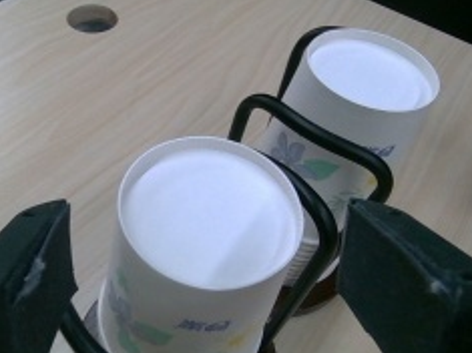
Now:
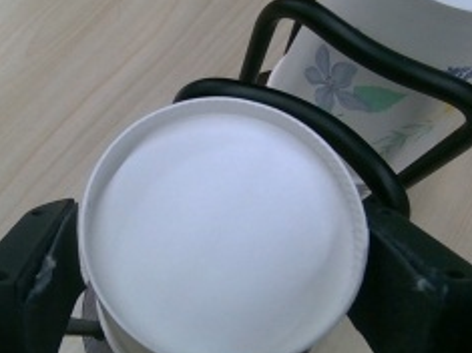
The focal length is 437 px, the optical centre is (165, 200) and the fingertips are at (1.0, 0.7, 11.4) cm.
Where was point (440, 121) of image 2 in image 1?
[369, 193]
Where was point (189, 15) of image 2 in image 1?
[186, 122]
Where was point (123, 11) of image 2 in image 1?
[133, 114]
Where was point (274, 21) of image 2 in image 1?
[248, 109]
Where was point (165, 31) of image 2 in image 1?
[166, 131]
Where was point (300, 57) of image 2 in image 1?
[267, 141]
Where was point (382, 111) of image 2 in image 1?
[325, 179]
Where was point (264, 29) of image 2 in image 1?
[241, 115]
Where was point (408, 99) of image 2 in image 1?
[342, 169]
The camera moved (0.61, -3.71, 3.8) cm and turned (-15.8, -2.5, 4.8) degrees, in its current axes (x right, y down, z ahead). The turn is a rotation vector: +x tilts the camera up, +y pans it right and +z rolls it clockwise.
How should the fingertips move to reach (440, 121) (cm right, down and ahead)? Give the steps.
In image 1: (369, 193)
Lens distortion: small
With the camera's turn undone = (369, 193) rotated by (15.8, 2.5, -4.8) degrees = (397, 48)
Shift in y = 48 - 121 = -73 px
Pixels from centre = 48 - 200 = -152 px
Depth = (focal length × move down - pixels from centre × move ahead) / shift = (437 × (-3.71) - (-152) × 3.8) / (-73) = (-1621.27 - (-577.6)) / (-73) = -1043.67 / (-73) = 14.3 cm
Right of the camera = (x - centre x) × depth / focal length = (440 - 165) × 14.3 / 437 = 9.0 cm
Down from the camera = (y - centre y) × depth / focal length = (121 - 200) × 14.3 / 437 = -2.6 cm
Offset = (right, down, depth) - fingertips = (9.0, -2.6, 14.3) - (1.0, 0.7, 11.4) = (8.0, -3.3, 2.9) cm
Between the fingers? no
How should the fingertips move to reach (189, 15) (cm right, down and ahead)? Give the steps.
In image 1: (186, 122)
Lens distortion: small
With the camera's turn undone = (186, 122) rotated by (15.8, 2.5, -4.8) degrees = (196, -15)
Shift in y = -15 - 15 = -30 px
Pixels from centre = -15 - 200 = -215 px
Depth = (focal length × move down - pixels from centre × move ahead) / shift = (437 × (-3.71) - (-215) × 3.8) / (-30) = (-1621.27 - (-817)) / (-30) = -804.27 / (-30) = 26.8 cm
Right of the camera ≈ 1.5 cm
Down from the camera ≈ -11.5 cm
Offset = (right, down, depth) - fingertips = (1.5, -11.5, 26.8) - (1.0, 0.7, 11.4) = (0.5, -12.2, 15.4) cm
Between the fingers? no
